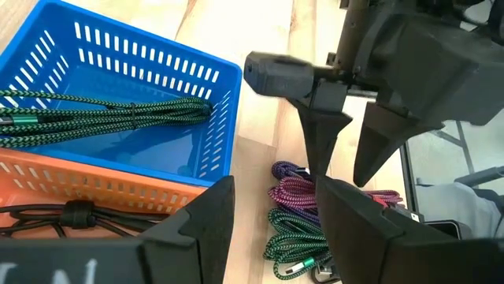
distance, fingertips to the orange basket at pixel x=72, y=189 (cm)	14.6
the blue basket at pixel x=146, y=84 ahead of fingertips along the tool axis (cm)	15.2
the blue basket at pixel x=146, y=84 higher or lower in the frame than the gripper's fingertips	higher
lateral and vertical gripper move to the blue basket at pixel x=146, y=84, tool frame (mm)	114 to the left, 27 up
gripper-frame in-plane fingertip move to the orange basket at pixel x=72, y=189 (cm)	13.3 to the left, 3.1 down
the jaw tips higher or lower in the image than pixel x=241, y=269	higher
